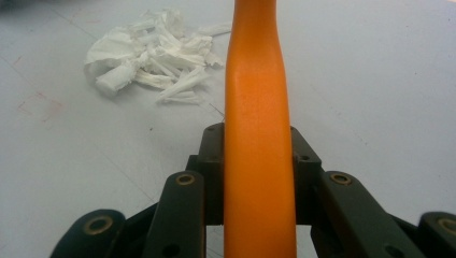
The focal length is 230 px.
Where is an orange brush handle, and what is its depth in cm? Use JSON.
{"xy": [260, 221], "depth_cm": 7.2}
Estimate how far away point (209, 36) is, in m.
0.282
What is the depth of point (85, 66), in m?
0.221
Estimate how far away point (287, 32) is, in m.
0.277
